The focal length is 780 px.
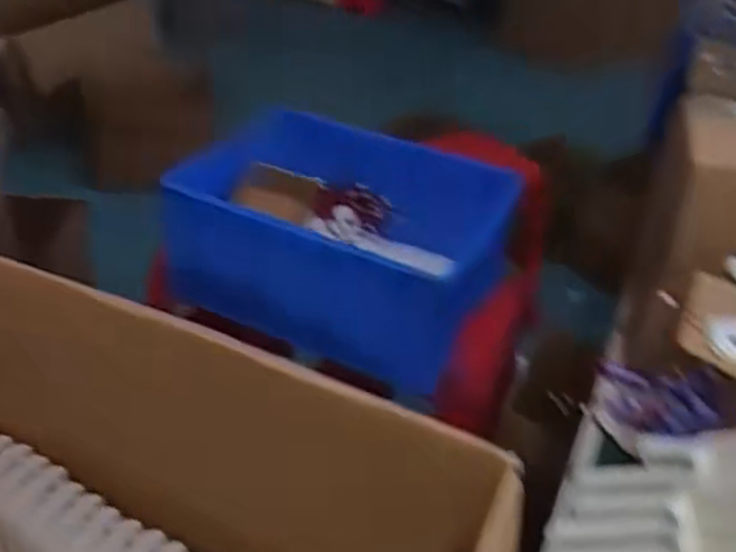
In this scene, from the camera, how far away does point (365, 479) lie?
2.676 ft

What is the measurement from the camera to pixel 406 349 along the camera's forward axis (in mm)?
1363

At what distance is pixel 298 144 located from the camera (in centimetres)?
148.8

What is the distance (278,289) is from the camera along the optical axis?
139.1cm

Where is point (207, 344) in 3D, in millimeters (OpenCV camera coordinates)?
(-152, 64, 731)

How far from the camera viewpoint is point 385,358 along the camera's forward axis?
139.6cm

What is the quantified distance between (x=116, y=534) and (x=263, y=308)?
618mm

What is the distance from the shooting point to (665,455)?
0.677 metres

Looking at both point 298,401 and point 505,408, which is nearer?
point 298,401

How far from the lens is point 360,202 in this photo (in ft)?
4.955

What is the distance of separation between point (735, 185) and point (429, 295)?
1.868 ft

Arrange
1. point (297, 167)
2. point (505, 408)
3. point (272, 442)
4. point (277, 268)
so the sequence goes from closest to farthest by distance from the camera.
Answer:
point (272, 442)
point (505, 408)
point (277, 268)
point (297, 167)

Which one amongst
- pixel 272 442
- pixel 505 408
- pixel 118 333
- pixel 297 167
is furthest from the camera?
pixel 297 167

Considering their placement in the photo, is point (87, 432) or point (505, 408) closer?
point (87, 432)

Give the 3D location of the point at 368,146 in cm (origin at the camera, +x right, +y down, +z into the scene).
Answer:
(-0.1, -24.3, 144.0)

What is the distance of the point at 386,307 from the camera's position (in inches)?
51.64

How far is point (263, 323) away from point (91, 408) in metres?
0.689

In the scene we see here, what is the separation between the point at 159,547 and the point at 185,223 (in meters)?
0.699

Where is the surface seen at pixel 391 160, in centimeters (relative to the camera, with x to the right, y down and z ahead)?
(4.3, -21.4, 142.9)

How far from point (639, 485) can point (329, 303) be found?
757 millimetres

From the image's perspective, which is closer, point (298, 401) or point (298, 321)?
point (298, 401)

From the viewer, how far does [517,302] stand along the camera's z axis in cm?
192.1

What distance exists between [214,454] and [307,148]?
79.5 cm
